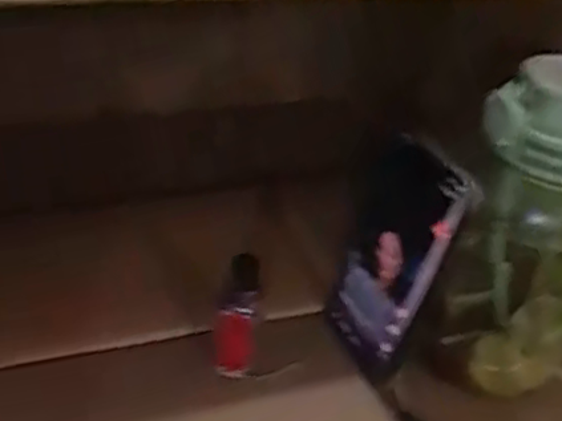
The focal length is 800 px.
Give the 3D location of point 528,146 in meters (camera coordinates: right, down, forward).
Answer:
(0.131, -0.034, 0.423)

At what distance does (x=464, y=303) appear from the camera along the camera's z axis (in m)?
0.54

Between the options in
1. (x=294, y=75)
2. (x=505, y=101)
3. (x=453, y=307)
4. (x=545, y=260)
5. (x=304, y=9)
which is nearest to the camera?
(x=505, y=101)

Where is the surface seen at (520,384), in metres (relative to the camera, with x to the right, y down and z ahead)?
(0.151, 0.110, 0.504)

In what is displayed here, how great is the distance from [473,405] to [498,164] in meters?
0.17

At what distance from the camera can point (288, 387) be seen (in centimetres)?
51.7

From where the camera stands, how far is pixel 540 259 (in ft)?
1.62

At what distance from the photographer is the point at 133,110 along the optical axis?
77.1cm

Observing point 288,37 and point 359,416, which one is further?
point 288,37

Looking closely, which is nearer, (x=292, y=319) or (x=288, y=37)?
(x=292, y=319)

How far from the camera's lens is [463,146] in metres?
0.51

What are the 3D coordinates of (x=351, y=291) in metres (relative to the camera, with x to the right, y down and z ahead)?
(0.047, 0.054, 0.533)

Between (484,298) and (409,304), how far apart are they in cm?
8.4

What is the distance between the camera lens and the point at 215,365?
52.8 cm

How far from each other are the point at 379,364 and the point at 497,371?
0.242ft

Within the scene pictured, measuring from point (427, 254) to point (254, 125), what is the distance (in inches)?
14.71

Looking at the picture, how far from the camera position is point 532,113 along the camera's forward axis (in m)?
0.43

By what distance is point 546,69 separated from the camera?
431 millimetres

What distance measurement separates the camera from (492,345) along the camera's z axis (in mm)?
508

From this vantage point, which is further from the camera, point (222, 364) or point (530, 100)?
point (222, 364)

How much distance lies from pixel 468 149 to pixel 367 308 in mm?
122

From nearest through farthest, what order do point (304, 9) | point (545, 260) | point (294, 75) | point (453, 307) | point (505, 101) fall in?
1. point (505, 101)
2. point (545, 260)
3. point (453, 307)
4. point (304, 9)
5. point (294, 75)

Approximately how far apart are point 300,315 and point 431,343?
9.7 centimetres
